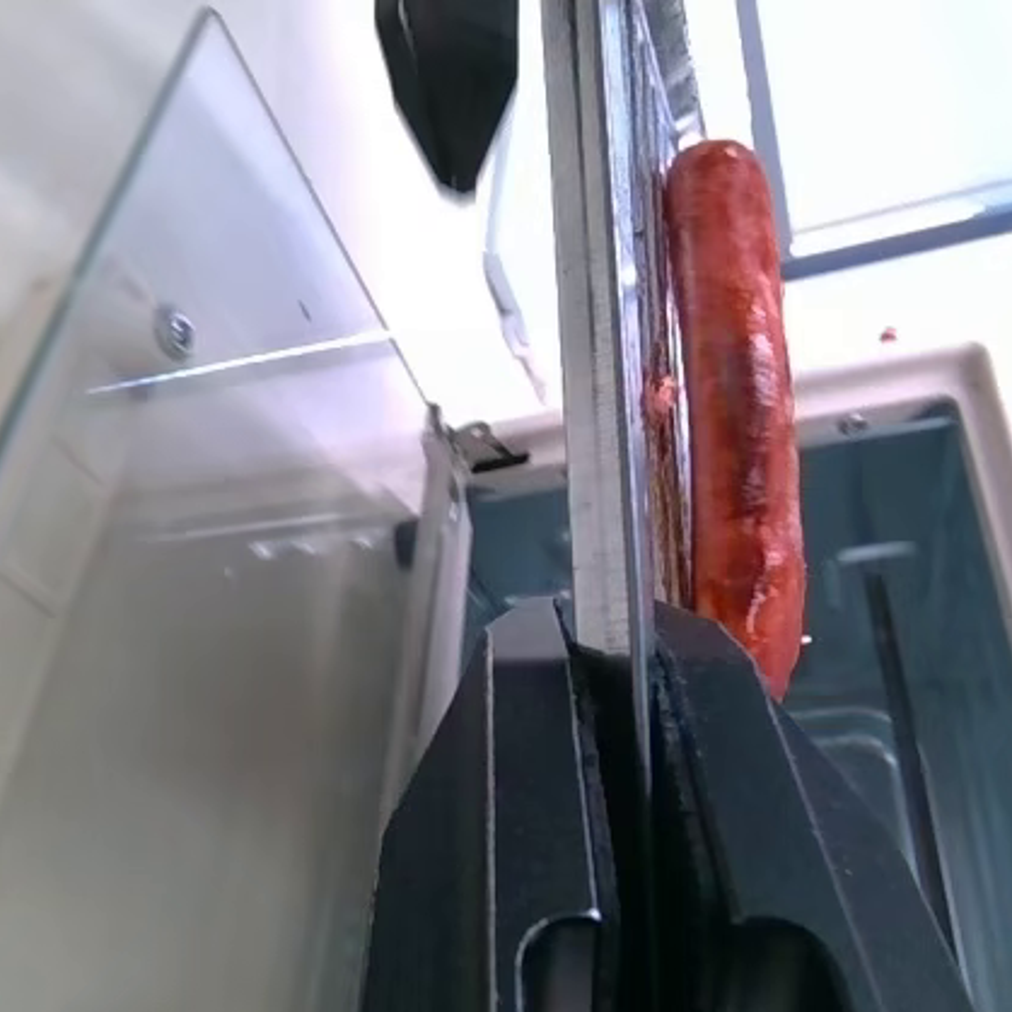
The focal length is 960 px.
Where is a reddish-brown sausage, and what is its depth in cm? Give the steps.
Position in the image: (749, 554)
Endpoints: (690, 423), (791, 416)
Size in the image = sqrt((791 - 690)^2 + (423 - 416)^2) = 101 px
True size ≈ 1.3 cm
Depth = focal length * true size / size in the image = 960 * 1.3 / 101 = 12.4 cm
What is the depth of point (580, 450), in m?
0.077
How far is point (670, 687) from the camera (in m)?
0.069
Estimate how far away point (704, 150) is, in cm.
15.0
